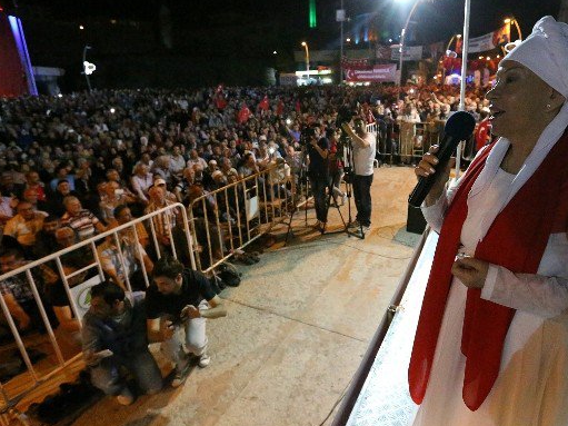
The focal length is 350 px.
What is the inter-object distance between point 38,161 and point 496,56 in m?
37.7

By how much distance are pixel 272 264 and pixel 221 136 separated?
7.71 meters

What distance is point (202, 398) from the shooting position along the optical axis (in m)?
3.37

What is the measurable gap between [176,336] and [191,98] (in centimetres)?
2757

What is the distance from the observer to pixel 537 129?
1.21 m

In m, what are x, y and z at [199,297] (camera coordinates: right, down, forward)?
(-0.88, 0.89, 3.84)

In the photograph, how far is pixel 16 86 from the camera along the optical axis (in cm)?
3290

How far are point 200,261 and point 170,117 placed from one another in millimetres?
14084

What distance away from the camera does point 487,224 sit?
4.25ft

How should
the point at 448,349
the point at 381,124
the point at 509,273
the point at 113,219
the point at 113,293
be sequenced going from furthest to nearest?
the point at 381,124 → the point at 113,219 → the point at 113,293 → the point at 448,349 → the point at 509,273

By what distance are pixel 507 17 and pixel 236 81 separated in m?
35.6

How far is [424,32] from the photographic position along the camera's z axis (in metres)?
39.0

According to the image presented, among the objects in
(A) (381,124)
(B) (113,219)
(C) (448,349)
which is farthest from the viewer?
(A) (381,124)

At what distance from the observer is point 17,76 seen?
108 feet

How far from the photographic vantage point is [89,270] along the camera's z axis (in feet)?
15.9

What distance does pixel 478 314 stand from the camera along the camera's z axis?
4.43 feet

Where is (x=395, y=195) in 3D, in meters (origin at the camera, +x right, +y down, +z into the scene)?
(2.65, -0.43, 8.00)

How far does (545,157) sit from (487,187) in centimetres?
25

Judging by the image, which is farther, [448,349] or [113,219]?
[113,219]

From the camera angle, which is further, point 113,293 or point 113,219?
point 113,219

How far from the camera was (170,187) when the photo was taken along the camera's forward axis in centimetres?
783

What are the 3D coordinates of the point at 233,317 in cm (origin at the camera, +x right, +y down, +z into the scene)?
(-59, 127, 441)

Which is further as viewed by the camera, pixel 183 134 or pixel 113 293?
pixel 183 134
